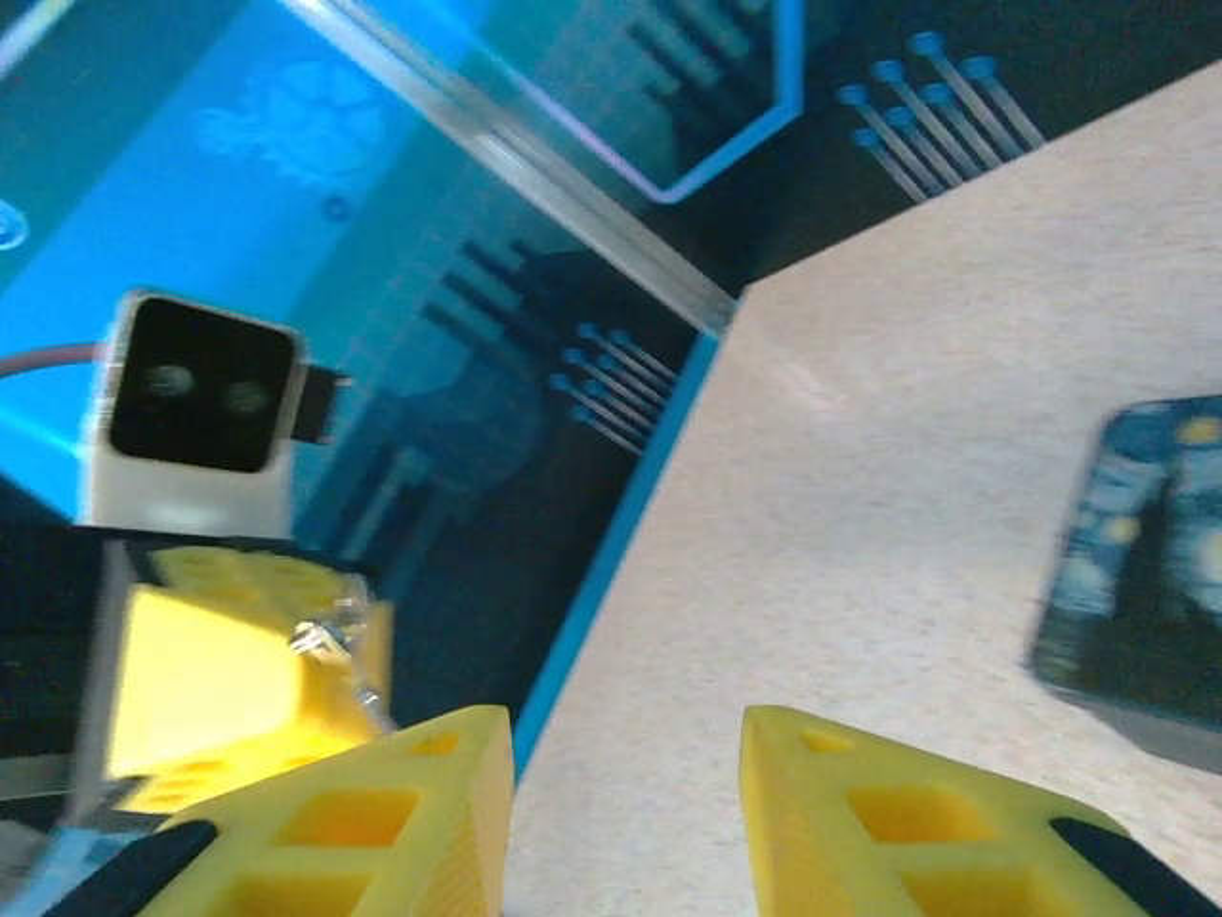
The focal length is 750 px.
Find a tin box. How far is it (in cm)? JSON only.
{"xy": [1146, 574], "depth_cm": 27.1}
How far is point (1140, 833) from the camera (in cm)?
29.2
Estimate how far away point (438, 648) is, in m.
0.773
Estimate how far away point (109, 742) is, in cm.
13.7
